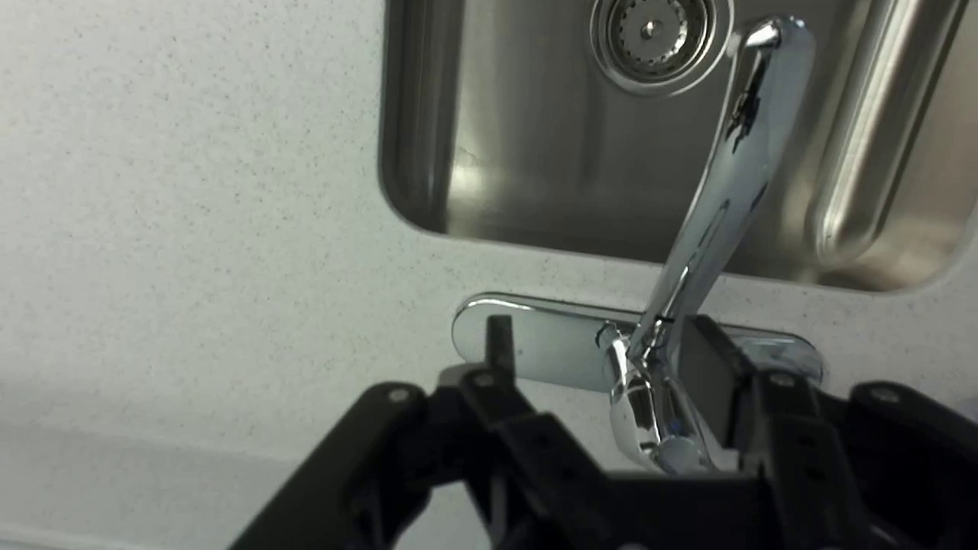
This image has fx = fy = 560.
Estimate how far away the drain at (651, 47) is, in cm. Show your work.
True size ≈ 10.8 cm
Edges: (593, 47), (722, 47)
Size in the image = 722 − 593 = 129 px
Depth = focal length × true size / size in the image = 560 × 10.8 / 129 = 46.9 cm
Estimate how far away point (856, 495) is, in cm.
8.3
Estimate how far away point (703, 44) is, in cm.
47.4
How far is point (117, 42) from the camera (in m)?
0.35
